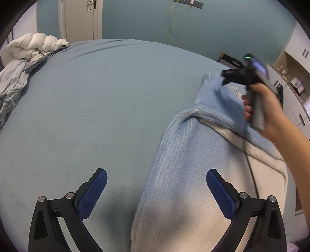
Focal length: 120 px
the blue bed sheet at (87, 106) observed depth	28cm
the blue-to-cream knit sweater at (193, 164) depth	24cm
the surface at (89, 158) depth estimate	22cm
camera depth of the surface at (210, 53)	121cm
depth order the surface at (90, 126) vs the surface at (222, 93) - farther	the surface at (222, 93)
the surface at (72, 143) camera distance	22cm
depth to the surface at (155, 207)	18cm
